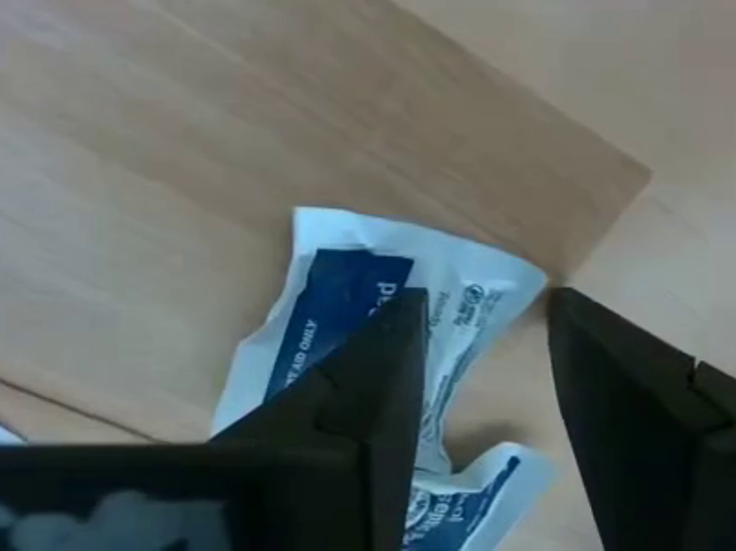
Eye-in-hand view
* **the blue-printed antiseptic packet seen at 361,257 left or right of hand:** left
